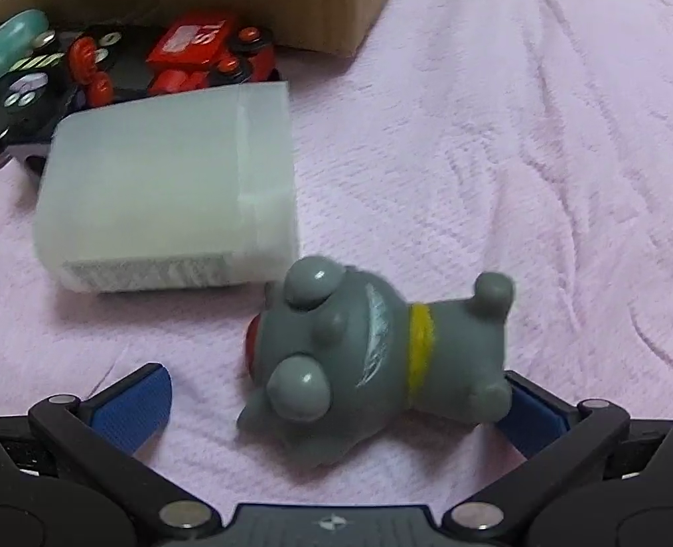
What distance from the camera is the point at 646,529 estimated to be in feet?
0.157

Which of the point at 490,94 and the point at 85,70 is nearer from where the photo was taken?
the point at 85,70

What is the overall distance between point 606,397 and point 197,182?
0.148 meters

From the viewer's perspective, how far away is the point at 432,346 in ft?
0.389

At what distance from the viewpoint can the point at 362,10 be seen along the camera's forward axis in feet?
0.619

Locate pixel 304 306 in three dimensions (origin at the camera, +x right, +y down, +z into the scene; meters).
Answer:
(-0.008, 0.008, 0.126)

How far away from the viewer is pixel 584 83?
0.209 m

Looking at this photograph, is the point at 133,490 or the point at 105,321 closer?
the point at 133,490

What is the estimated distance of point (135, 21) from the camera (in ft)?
0.696

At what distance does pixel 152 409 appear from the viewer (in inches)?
4.68

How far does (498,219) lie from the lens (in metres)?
0.176

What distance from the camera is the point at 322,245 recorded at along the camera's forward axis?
0.566ft

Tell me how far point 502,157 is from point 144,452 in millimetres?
172

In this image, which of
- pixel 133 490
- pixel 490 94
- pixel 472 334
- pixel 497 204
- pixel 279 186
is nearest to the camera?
pixel 133 490

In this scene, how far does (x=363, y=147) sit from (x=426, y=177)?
0.028 metres

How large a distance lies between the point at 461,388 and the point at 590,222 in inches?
4.10

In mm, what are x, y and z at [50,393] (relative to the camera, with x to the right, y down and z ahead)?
(-98, 42, 145)

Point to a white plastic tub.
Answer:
[170,205]
